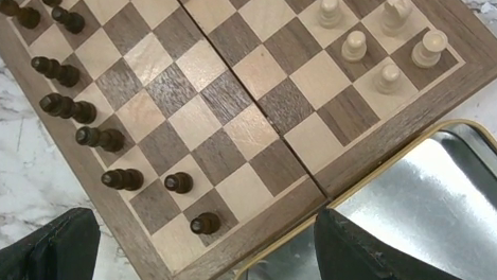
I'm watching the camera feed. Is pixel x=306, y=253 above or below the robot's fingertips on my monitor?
below
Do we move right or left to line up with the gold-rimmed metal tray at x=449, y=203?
right
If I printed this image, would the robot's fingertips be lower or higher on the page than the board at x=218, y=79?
lower
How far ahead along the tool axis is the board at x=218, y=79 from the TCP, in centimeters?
17.5 centimeters
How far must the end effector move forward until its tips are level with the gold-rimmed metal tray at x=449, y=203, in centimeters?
9.4 centimeters
